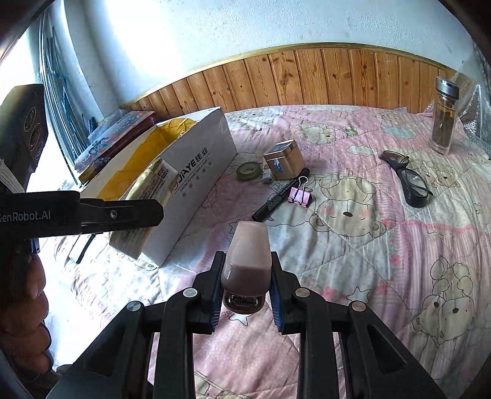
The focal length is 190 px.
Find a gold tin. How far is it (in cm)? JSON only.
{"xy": [284, 163], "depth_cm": 28.6}
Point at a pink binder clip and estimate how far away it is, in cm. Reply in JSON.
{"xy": [299, 195], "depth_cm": 26.8}
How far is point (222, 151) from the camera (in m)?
0.36
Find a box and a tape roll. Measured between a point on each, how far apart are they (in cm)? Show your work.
Box: pixel (196, 181), depth ≈ 30.7 cm
Tape roll: pixel (249, 171), depth ≈ 35.0 cm
Gap in the image plane ≈ 9.3 cm
Depth gap = 35.0 − 30.7 = 4.3 cm
Distance = √(gap in the image plane² + depth gap²) = √(9.3² + 4.3²) = 10.2 cm
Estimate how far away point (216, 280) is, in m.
0.09
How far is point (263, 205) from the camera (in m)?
0.27
